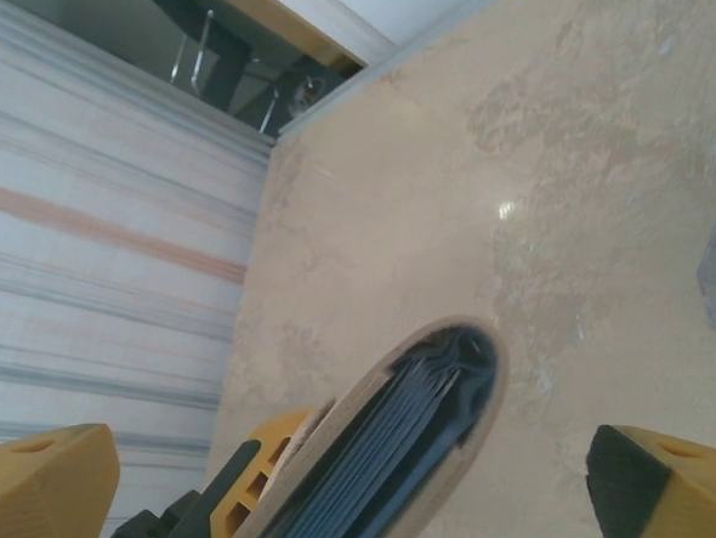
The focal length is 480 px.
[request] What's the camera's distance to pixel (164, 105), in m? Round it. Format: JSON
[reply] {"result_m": 0.79}
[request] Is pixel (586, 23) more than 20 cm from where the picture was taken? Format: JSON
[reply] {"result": true}
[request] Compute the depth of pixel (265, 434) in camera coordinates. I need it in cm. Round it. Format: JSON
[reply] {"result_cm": 15}
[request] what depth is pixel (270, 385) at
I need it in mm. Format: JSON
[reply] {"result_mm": 633}
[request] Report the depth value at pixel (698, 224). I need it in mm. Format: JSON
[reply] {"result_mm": 297}
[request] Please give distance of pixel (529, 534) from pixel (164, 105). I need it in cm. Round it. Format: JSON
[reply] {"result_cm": 78}
